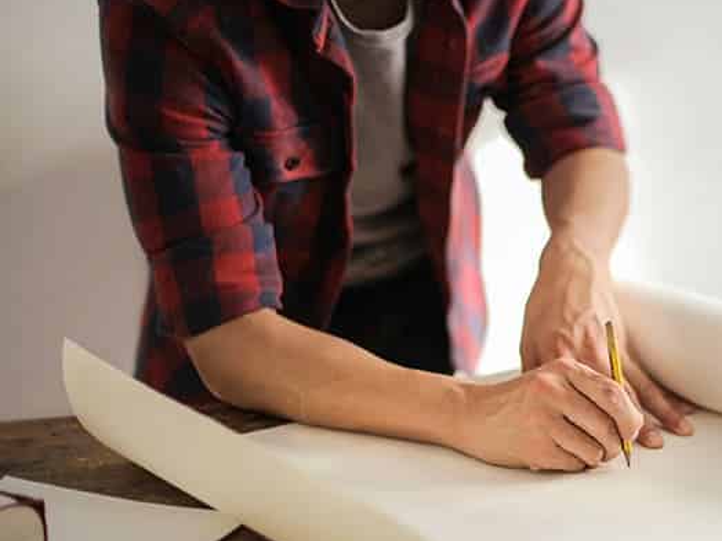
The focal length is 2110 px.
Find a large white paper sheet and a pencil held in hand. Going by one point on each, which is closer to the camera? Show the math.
Large white paper sheet: at (583, 520), depth ≈ 137.6 cm
Pencil held in hand: at (617, 377), depth ≈ 153.1 cm
Depths: 137.6 < 153.1
Closer: large white paper sheet
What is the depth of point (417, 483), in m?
1.437
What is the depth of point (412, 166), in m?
1.867
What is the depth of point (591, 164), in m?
1.809
